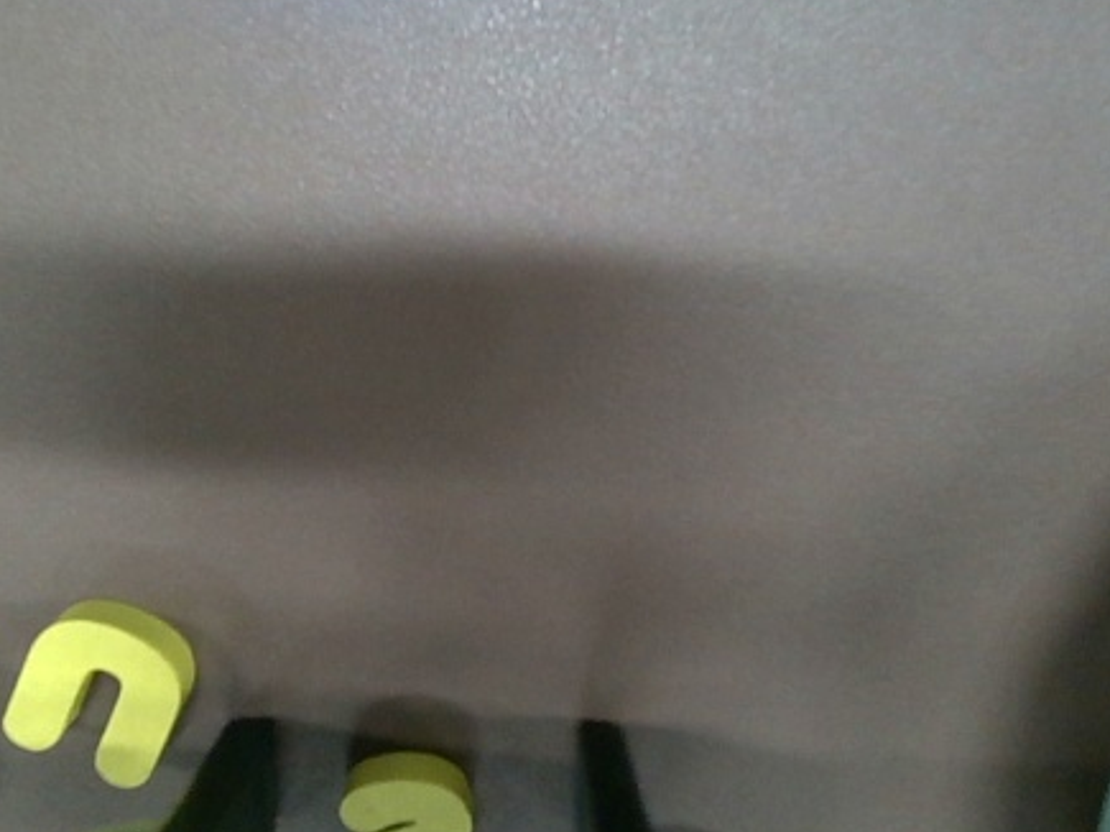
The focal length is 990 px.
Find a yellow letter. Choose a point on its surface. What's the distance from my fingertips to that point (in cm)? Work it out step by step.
Where the fingertips would meet: pixel (428, 779), depth ≈ 16.4 cm
Yellow letter: pixel (116, 639), depth ≈ 14.4 cm
Forward = object depth - fingertip depth = 14.4 - 16.4 = -2.0 cm
Right of the fingertips ≈ -4.4 cm
Down from the fingertips ≈ -2.8 cm
Straight-line distance = sqrt(forward^2 + right^2 + down^2) = sqrt((-2.0)^2 + (-4.4)^2 + (-2.8)^2) = 5.6 cm
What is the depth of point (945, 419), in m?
0.142
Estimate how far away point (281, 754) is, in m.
0.155
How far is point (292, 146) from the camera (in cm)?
13.4
